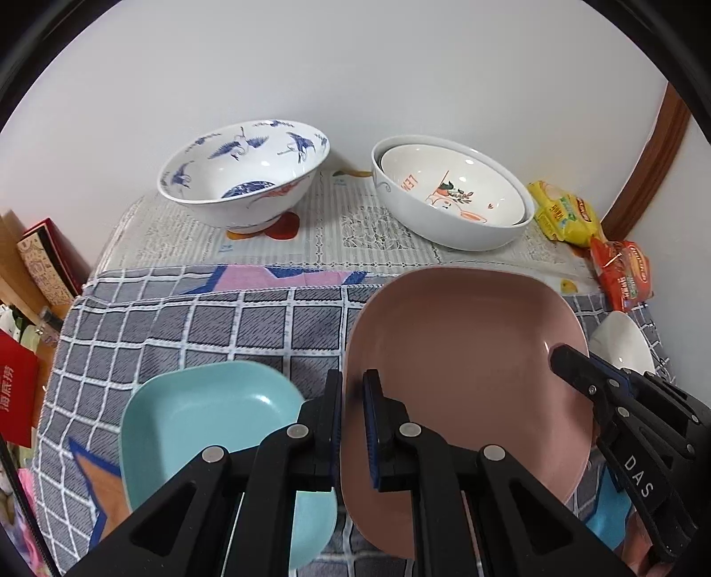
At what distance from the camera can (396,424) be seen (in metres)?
0.08

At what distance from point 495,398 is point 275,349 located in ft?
0.50

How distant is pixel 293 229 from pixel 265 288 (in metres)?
0.09

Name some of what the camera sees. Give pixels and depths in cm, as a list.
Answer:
- pale blue squarish plate (200, 426): 15.8 cm
- grey checked cloth (213, 320): 19.8 cm
- pink squarish plastic plate (462, 351): 14.4 cm

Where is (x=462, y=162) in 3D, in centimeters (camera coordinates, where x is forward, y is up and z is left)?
(31.5, 20.1, -15.3)

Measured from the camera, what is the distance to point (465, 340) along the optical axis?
0.14m

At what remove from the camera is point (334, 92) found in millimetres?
260

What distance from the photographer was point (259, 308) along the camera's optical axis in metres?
0.21

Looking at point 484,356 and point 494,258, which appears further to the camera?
point 494,258

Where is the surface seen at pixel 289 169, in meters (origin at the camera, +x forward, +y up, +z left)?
(0.294, 0.168, 0.074)

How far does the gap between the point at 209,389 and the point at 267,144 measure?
11.32 inches

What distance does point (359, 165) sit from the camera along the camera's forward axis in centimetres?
34.8

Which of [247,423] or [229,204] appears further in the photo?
[229,204]

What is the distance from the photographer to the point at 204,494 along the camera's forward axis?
48mm

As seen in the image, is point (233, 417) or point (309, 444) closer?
point (309, 444)

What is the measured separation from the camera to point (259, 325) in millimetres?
199

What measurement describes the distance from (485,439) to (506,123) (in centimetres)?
41.5

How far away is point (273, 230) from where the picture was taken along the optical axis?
27.7 cm
